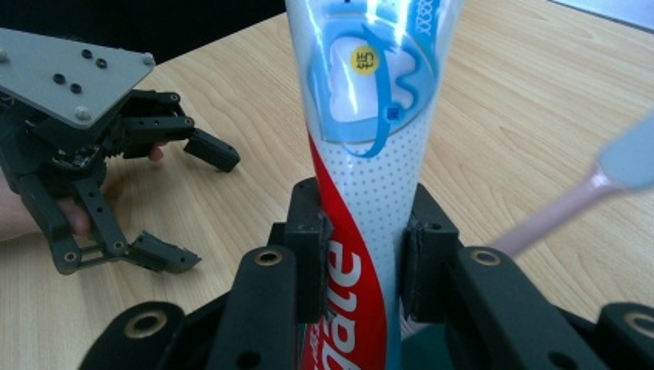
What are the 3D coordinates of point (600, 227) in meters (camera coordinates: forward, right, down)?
(0.209, 0.174, 0.026)

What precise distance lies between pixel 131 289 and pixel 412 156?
22.4 centimetres

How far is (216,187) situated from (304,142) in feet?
0.270

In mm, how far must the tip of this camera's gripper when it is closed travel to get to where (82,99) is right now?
141

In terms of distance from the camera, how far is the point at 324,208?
0.084 meters

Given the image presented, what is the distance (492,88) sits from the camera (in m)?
0.301

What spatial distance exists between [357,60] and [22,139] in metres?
0.197

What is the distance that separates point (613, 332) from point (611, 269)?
184mm

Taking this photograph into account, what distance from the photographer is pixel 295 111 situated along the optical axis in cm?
31.6

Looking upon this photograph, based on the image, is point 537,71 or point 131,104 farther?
point 537,71

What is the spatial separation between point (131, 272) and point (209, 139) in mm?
109

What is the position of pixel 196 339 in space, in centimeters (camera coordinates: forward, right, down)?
(6.1, -2.4, 2.8)

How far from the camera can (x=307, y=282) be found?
7.8cm

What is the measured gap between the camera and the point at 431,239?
0.248 feet

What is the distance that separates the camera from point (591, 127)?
0.260 metres

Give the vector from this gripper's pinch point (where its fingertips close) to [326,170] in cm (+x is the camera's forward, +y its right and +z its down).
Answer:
(-3.3, -0.9, -1.2)

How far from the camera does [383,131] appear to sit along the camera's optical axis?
0.074 m

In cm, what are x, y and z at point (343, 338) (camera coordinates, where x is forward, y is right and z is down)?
(8.7, 0.5, 4.0)

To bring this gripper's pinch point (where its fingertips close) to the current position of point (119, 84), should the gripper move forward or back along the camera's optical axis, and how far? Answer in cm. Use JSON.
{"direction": "forward", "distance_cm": 6.0}

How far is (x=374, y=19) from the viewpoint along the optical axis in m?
0.067

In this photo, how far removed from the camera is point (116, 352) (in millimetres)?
50

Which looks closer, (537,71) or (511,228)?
(511,228)

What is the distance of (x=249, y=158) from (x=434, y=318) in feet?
0.764

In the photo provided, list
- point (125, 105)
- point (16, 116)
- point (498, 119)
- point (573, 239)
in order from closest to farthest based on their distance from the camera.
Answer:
point (16, 116), point (573, 239), point (125, 105), point (498, 119)

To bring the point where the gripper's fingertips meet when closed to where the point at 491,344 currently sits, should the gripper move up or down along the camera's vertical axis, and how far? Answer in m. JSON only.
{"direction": "down", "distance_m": 0.017}

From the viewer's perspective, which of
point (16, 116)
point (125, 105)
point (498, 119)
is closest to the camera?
point (16, 116)
